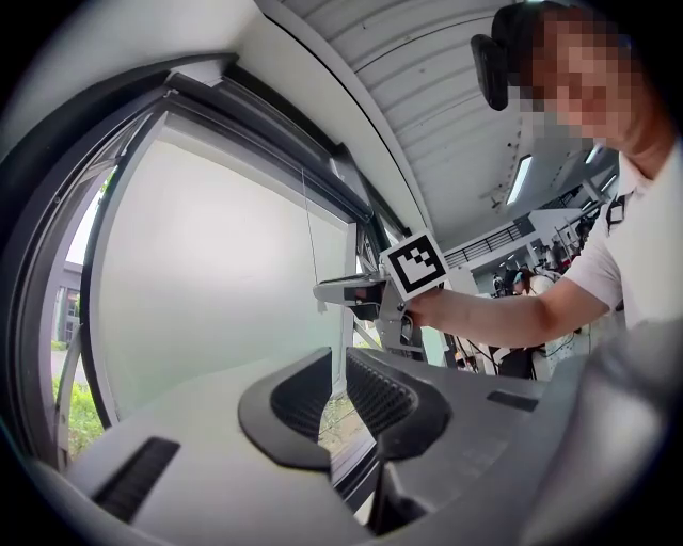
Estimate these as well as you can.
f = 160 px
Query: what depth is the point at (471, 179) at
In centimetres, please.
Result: 191.6
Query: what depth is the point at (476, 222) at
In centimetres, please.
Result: 320.3
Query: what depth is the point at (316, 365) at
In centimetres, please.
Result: 8.7
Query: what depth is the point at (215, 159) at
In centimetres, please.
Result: 30.3
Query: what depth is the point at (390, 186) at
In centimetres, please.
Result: 153.8
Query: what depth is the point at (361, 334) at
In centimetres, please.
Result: 67.1
